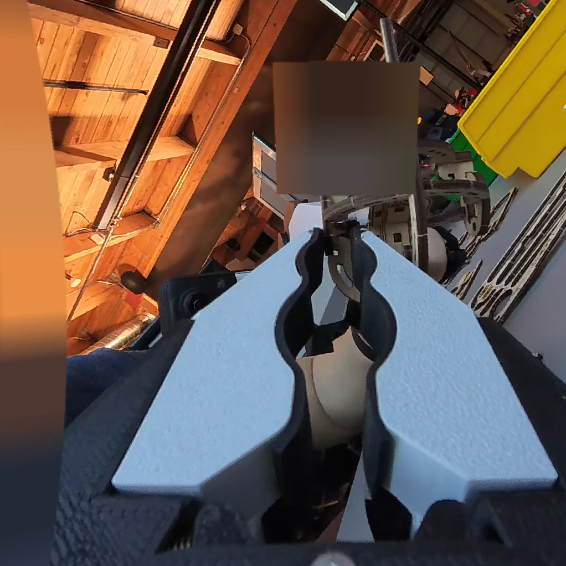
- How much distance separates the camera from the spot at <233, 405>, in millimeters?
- 78 millimeters
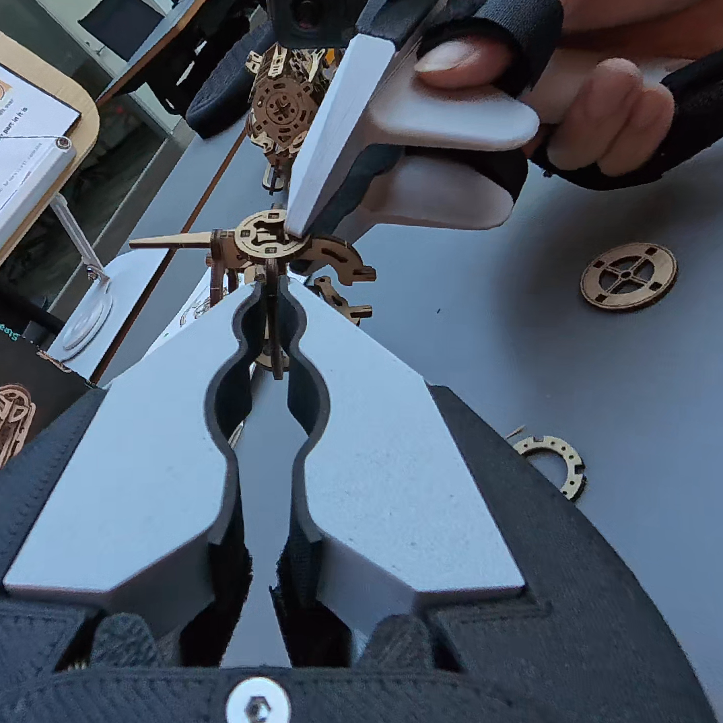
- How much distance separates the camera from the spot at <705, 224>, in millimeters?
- 209 millimeters
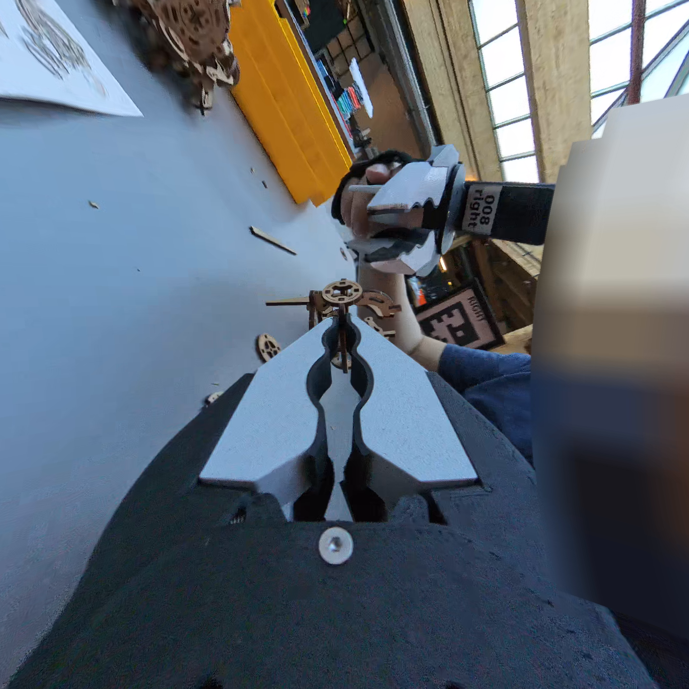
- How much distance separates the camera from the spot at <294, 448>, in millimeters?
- 71 millimeters
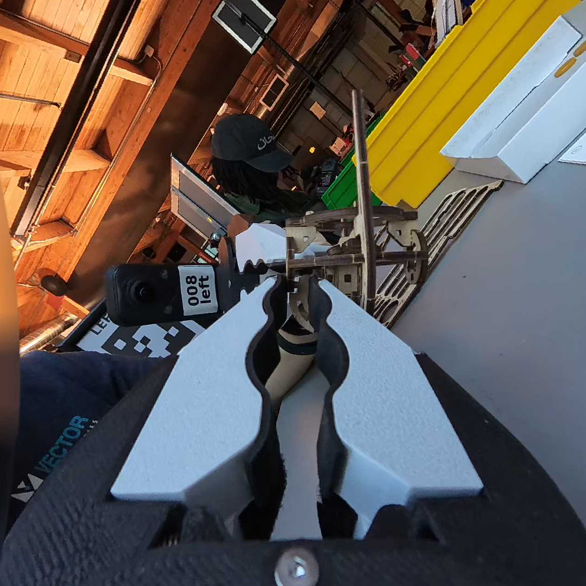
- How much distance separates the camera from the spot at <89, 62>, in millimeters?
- 3512 millimeters
